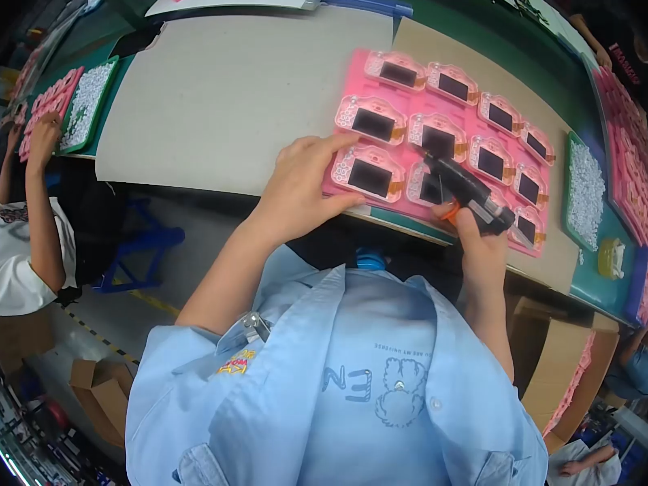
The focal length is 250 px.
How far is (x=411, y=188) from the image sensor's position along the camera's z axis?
28.0 cm

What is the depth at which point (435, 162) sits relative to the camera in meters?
0.22

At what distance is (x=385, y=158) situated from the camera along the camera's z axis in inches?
11.22

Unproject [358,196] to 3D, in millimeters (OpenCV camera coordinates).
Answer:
(38, -52, 272)

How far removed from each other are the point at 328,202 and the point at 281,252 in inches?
8.61

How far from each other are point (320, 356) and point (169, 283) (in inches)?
49.00

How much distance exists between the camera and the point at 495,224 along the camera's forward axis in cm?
20.1

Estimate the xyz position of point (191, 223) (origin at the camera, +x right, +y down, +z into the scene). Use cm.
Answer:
(-61.1, -9.4, 103.4)

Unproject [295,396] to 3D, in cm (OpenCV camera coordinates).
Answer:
(-1.8, 9.7, 13.6)

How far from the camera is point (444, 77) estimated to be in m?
0.27

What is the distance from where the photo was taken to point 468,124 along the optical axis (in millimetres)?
280

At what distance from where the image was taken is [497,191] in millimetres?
275

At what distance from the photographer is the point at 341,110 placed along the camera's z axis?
0.890ft

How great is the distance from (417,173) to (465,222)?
0.306 feet

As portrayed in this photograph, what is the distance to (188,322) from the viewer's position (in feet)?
0.93

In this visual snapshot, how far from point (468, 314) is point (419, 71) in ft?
1.11
